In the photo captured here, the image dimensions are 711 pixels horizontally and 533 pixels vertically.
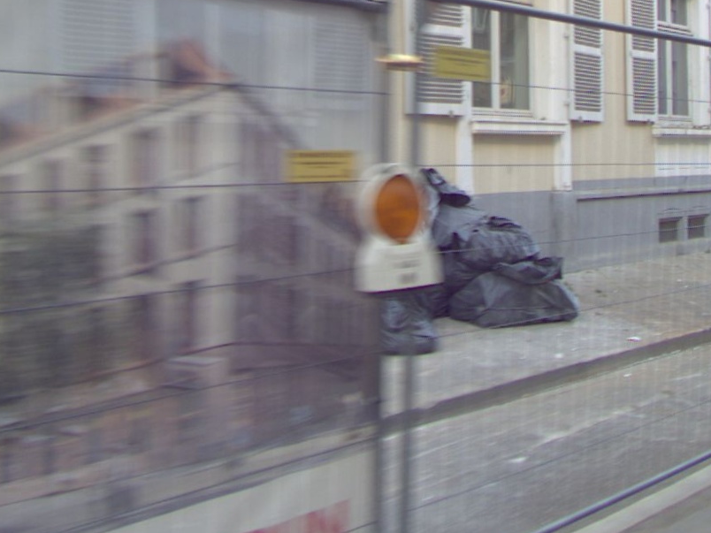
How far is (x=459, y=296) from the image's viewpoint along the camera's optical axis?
815 cm

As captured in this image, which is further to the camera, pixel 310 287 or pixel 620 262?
pixel 620 262

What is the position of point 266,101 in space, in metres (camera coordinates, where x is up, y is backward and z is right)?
(0.43, -2.34, -0.24)

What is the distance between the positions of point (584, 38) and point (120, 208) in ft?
32.2

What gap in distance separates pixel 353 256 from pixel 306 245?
48 centimetres

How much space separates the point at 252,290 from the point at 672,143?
8.00 m

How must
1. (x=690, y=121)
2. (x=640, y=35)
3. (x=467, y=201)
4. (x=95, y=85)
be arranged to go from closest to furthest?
(x=95, y=85) < (x=467, y=201) < (x=640, y=35) < (x=690, y=121)

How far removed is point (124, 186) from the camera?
206cm

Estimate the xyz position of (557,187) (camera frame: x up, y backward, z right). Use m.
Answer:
(0.94, -10.81, 2.47)

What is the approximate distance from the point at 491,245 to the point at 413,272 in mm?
799

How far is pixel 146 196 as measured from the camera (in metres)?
2.11

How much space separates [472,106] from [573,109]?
1.58 metres

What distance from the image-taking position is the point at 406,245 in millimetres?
7868

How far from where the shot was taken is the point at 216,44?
219 centimetres

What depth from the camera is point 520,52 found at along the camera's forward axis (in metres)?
11.0

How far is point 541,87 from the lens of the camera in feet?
35.6

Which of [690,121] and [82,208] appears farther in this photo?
[690,121]

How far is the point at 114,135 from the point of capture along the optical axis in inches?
80.0

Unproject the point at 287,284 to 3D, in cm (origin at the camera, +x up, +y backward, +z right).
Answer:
(-13, -701, -54)

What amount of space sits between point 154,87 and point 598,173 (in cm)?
1000

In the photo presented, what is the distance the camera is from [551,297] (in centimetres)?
809

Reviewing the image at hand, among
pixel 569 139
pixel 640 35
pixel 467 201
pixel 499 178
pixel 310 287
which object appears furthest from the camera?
pixel 640 35

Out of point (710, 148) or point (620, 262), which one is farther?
point (710, 148)
